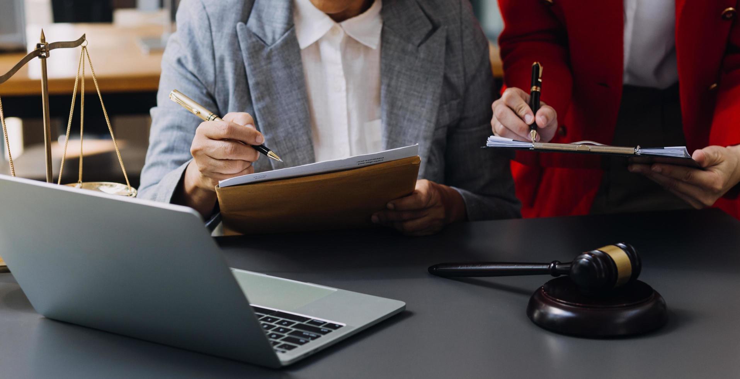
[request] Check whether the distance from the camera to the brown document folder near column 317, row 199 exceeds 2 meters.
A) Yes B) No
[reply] B
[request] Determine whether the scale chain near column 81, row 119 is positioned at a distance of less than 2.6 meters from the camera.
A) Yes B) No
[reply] A
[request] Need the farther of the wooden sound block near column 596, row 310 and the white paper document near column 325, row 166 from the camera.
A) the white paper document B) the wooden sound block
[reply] A
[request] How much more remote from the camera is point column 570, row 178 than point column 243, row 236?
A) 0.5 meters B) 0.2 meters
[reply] A
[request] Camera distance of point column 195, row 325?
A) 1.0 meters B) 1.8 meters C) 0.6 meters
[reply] A
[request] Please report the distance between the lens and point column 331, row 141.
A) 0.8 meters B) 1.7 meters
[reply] B
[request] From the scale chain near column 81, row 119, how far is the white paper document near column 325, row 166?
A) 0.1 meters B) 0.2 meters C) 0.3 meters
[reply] C
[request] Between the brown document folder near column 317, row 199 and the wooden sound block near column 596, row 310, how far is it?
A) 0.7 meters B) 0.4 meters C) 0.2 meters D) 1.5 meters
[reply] B
